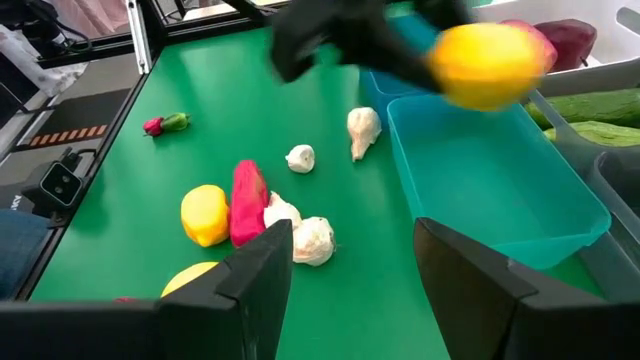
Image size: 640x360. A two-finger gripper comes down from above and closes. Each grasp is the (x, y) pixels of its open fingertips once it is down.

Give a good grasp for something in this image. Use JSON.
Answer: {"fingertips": [[143, 133], [195, 122]]}

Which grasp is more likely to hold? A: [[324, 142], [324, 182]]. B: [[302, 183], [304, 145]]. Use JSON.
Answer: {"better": "B", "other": "misses"}

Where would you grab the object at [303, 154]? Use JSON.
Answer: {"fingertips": [[282, 158], [315, 176]]}

